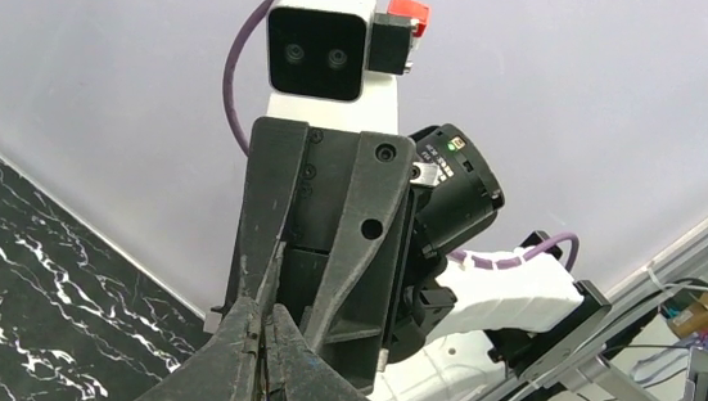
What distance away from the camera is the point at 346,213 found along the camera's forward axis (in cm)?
20.2

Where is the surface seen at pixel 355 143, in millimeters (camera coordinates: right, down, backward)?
(0, -22, -226)

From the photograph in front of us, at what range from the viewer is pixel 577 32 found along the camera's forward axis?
0.69 metres

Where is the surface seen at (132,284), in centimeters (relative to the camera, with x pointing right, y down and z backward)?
(-30.9, 11.7, -73.6)

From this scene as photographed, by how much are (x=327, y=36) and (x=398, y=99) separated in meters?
0.50

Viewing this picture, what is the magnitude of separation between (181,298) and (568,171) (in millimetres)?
549

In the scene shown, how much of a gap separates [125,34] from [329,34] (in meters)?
0.59

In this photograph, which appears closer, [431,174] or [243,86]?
[431,174]

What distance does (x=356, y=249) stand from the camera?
19.3cm

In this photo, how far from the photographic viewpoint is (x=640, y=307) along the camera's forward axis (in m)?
0.76

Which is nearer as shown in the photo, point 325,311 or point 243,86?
point 325,311

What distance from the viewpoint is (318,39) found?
0.760ft

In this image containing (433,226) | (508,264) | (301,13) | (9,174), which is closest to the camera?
(301,13)

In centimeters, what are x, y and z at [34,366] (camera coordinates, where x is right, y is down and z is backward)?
(-33.6, 17.4, -53.1)

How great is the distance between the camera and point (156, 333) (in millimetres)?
699

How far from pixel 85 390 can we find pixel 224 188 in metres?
0.33

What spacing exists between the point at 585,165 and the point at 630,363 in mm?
340

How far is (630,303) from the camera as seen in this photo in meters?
0.76

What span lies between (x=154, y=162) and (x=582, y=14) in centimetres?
56.4

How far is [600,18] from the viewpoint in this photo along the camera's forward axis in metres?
0.68

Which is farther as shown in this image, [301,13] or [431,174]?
[431,174]

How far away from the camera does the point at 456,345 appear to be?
0.55 meters

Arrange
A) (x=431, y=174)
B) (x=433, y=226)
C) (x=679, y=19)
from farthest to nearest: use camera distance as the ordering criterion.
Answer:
(x=679, y=19)
(x=433, y=226)
(x=431, y=174)
